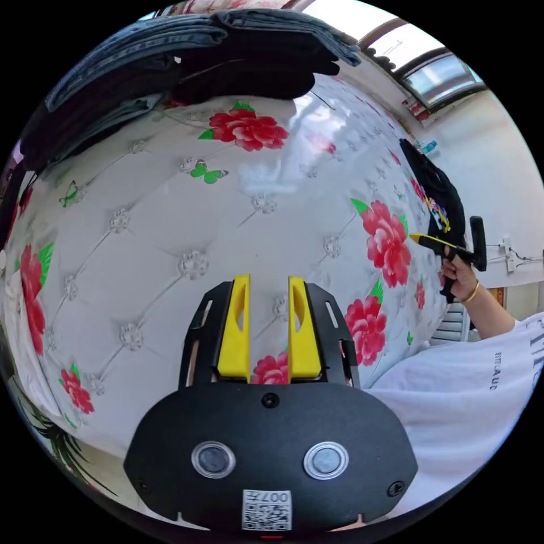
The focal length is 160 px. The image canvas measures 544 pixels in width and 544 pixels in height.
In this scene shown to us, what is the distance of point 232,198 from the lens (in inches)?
8.96

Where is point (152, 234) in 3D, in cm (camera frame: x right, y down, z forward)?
(-17.3, -6.0, 18.3)

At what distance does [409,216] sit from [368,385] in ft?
1.90

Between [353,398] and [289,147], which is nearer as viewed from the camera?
[353,398]

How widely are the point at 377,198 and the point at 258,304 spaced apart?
437mm

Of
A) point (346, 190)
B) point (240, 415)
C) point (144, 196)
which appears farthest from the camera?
point (346, 190)

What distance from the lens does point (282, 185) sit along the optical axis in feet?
0.86

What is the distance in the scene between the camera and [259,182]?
246 millimetres

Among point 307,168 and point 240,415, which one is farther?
point 307,168

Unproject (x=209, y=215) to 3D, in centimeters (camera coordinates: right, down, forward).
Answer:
(-9.5, -9.1, 21.4)

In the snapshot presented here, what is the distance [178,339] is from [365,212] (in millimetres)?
451

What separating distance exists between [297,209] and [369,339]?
0.992 feet

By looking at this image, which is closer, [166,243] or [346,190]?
[166,243]

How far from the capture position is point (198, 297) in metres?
0.20

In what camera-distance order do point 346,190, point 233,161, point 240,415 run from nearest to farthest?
1. point 240,415
2. point 233,161
3. point 346,190

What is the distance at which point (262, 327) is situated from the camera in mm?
224

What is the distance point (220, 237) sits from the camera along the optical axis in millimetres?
217

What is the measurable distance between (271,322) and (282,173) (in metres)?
0.27

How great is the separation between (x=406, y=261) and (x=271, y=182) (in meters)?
0.43

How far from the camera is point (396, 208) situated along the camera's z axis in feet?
1.32

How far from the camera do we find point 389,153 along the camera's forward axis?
0.50 m

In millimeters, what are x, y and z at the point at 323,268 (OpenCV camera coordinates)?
(85, -15, 268)

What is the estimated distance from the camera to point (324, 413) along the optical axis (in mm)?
42
